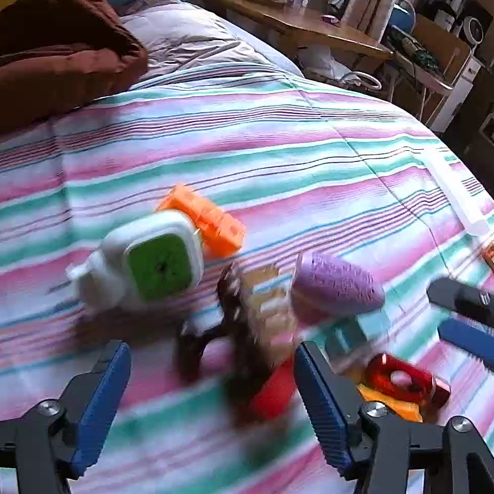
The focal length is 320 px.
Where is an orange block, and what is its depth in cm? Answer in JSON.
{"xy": [208, 221], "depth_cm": 20.9}
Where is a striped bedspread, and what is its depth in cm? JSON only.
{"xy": [265, 148], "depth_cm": 31.4}
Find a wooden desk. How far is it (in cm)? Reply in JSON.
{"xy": [296, 25], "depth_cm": 64.4}
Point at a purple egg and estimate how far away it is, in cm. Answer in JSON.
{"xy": [337, 285], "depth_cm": 20.4}
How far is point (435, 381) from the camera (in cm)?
16.7
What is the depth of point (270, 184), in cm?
28.4
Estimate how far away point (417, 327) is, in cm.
22.2
